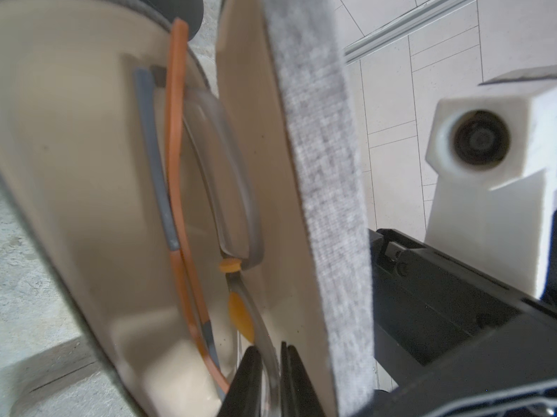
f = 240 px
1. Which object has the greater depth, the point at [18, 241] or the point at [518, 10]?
point at [518, 10]
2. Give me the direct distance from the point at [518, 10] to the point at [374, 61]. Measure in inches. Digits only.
11.1
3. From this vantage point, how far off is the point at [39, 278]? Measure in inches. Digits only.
6.7
